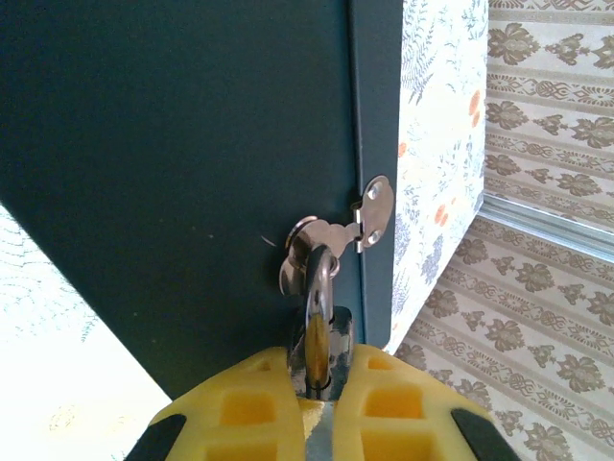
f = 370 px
> Which is at a greater distance from the camera, the dark blue tin seen at 182,163 or the hasp seen at 372,210?
A) the hasp
B) the dark blue tin
A)
> From where the camera is, is the padlock seen at 319,338 the more distant one compared to the point at 490,45?
A) No
B) Yes
A)
> Tell me how much more distant the point at 557,250 is than the point at 82,383.
A) 3059 millimeters
B) 1737 millimeters
C) 560 millimeters
D) 987 millimeters
C)
> How far away from the viewer does the point at 232,152 sit?
A) 159 millimeters
B) 73 millimeters
B)
> Taking depth into account, what's the distance between the point at 557,250 and the hasp seen at 372,210?
A) 852 millimeters
B) 487 millimeters
C) 1488 millimeters
D) 279 millimeters
A)
> What's the depth to the point at 413,402?
A) 68 millimeters
B) 41 millimeters
A)
